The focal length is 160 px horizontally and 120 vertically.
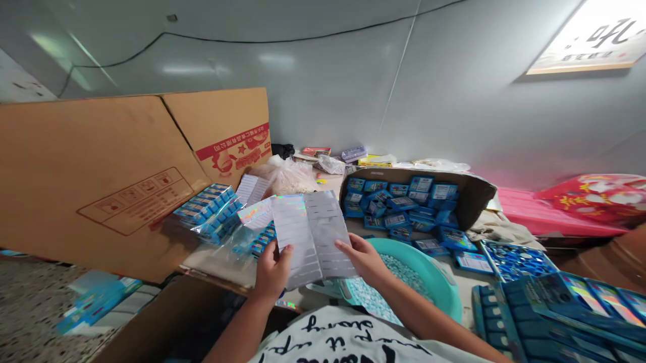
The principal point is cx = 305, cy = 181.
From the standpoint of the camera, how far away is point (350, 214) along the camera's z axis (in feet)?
2.437

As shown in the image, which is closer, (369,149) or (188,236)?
(188,236)

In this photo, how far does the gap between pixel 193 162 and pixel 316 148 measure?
91.9 centimetres

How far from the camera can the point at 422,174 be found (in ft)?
2.282

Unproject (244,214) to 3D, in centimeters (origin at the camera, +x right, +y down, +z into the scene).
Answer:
(-27.3, 19.7, 70.4)

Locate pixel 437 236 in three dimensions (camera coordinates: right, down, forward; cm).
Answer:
(55.1, 30.6, 65.5)

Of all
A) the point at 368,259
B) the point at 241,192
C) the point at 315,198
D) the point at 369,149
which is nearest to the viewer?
the point at 368,259

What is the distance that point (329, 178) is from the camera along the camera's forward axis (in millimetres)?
1131

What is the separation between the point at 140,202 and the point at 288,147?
1.010 m

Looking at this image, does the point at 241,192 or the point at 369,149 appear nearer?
the point at 241,192

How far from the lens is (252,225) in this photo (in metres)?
0.691

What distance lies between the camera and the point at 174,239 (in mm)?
591

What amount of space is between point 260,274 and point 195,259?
1.819 feet

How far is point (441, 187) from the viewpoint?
0.665 meters

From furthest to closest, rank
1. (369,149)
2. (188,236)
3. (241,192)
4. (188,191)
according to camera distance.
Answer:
(369,149) → (241,192) → (188,236) → (188,191)

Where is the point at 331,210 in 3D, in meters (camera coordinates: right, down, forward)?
(0.062, 0.096, 0.384)

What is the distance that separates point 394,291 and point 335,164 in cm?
93.2

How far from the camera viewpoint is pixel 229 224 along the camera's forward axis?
743 millimetres

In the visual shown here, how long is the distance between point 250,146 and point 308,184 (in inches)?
16.87

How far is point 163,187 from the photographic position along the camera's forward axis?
0.490 meters

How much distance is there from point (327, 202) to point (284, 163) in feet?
1.829

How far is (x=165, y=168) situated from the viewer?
47.9 centimetres
